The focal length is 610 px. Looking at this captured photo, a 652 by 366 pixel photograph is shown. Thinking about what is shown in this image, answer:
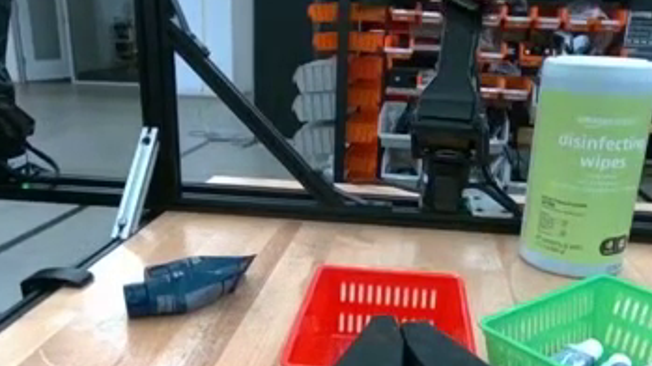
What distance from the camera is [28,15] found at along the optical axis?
15.727 ft

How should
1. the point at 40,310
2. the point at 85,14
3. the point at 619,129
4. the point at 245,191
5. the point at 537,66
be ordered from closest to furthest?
the point at 40,310 → the point at 619,129 → the point at 245,191 → the point at 537,66 → the point at 85,14

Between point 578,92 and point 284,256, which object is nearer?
point 578,92

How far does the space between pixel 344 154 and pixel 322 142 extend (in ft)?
0.691

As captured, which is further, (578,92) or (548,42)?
(548,42)

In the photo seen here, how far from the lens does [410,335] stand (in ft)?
0.302

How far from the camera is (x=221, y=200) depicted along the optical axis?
821mm

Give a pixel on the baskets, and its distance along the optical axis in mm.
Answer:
(380, 297), 478 mm

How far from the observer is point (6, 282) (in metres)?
2.636

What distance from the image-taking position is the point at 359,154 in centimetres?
308.6

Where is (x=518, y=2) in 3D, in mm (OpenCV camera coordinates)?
(733, -680, 2364)

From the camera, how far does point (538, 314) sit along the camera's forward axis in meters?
0.432

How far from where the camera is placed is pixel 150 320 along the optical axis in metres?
0.513

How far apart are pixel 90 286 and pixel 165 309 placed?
10.6cm

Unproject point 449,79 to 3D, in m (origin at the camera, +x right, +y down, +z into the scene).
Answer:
(0.143, -0.119, 0.715)

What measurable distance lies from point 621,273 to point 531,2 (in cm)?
195.1

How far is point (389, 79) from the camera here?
9.661 ft

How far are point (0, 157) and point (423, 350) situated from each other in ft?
3.023
